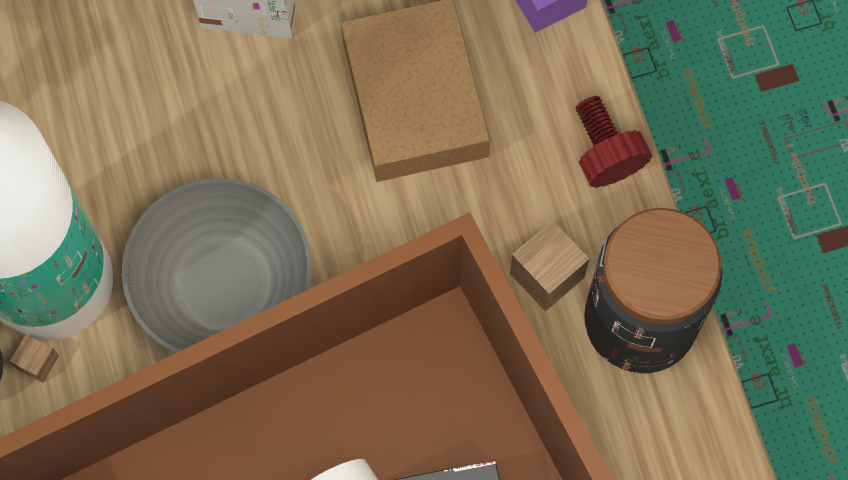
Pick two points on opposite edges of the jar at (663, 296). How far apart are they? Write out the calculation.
True size ~ 7.5 cm
Opposite edges: (597, 263), (705, 317)
Size in the image = sqrt((705 - 597)**2 + (317 - 263)**2) = 121 px
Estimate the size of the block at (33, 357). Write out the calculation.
True size ~ 2.7 cm
Opposite edges: (17, 348), (51, 368)
Size in the image = sqrt((51 - 17)**2 + (368 - 348)**2) = 39 px
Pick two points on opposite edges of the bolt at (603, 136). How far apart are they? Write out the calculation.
True size ~ 6.0 cm
Opposite edges: (585, 99), (624, 177)
Size in the image = sqrt((624 - 585)**2 + (177 - 99)**2) = 87 px
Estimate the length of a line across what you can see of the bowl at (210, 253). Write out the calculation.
True size ~ 12.5 cm
Opposite edges: (125, 294), (293, 214)
Size in the image = sqrt((293 - 125)**2 + (294 - 214)**2) = 186 px
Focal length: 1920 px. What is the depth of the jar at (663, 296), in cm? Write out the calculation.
Depth = focal length * true size / size in the image = 1920 * 7.5 / 121 = 119.0 cm
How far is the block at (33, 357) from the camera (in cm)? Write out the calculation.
Depth = focal length * true size / size in the image = 1920 * 2.7 / 39 = 132.9 cm
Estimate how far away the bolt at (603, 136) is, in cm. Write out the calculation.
Depth = focal length * true size / size in the image = 1920 * 6.0 / 87 = 132.4 cm
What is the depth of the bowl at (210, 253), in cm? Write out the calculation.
Depth = focal length * true size / size in the image = 1920 * 12.5 / 186 = 129.0 cm
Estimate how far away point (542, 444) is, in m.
1.286
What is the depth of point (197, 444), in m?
1.288
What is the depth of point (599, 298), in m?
1.213
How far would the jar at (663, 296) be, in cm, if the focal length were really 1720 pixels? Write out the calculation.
Depth = focal length * true size / size in the image = 1720 * 7.5 / 121 = 106.6 cm
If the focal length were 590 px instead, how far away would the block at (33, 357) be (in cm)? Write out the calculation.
Depth = focal length * true size / size in the image = 590 * 2.7 / 39 = 40.8 cm
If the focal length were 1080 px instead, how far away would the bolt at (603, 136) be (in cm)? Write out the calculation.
Depth = focal length * true size / size in the image = 1080 * 6.0 / 87 = 74.5 cm
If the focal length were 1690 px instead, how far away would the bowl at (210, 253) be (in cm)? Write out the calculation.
Depth = focal length * true size / size in the image = 1690 * 12.5 / 186 = 113.6 cm
